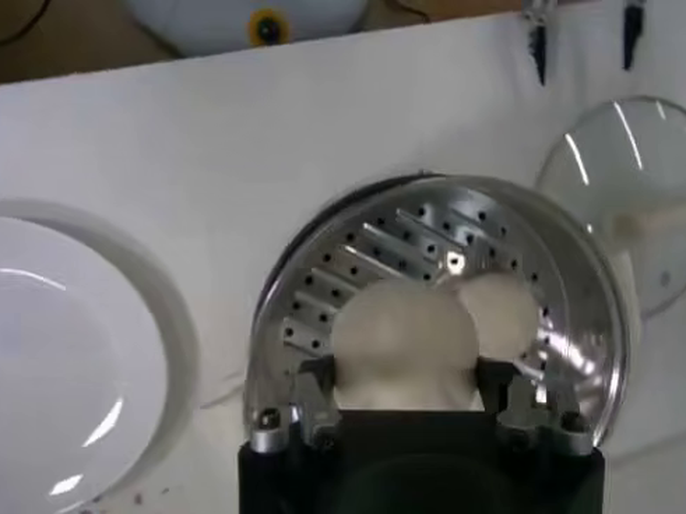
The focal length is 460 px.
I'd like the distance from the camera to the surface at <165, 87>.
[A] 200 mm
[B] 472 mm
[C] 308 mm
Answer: B
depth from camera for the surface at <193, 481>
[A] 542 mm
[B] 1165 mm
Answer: A
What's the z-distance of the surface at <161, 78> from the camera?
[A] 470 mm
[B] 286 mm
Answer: A
